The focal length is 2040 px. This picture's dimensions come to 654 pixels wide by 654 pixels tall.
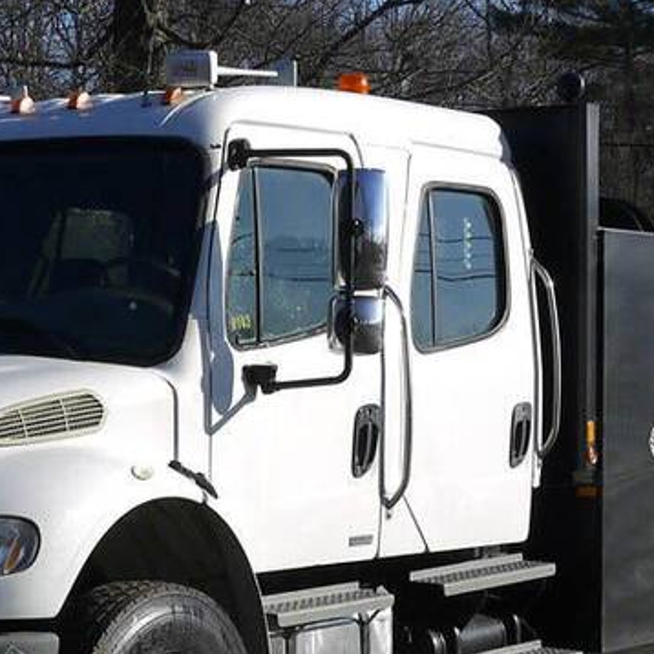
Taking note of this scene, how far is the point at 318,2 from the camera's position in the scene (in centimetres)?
1889

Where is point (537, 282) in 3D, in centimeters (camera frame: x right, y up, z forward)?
(89, 19, 872)

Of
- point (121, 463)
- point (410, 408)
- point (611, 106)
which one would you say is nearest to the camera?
point (121, 463)

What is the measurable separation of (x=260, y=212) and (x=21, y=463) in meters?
1.48

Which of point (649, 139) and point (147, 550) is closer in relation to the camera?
point (147, 550)

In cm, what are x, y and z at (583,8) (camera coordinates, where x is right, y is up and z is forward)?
(637, 792, 5200)

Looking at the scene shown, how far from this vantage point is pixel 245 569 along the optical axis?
22.6 ft

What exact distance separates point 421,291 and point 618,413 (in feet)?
4.58

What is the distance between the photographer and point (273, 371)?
6.97 m

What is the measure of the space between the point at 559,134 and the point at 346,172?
181 centimetres

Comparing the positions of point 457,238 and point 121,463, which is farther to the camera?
point 457,238

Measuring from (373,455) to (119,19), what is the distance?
11577 millimetres

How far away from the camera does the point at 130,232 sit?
6.98 metres

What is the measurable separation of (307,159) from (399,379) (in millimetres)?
936

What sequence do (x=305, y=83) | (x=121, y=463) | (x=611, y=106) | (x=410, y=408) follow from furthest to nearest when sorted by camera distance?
(x=611, y=106) > (x=305, y=83) > (x=410, y=408) > (x=121, y=463)

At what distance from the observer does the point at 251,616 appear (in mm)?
6865

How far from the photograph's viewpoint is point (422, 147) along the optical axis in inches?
319

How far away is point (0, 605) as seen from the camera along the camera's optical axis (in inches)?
231

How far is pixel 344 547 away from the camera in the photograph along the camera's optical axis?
7.44 meters

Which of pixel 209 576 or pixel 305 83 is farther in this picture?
pixel 305 83

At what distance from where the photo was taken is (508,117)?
8.94m

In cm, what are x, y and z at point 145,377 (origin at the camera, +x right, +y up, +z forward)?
(-59, -16, 663)

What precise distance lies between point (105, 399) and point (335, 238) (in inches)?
48.6
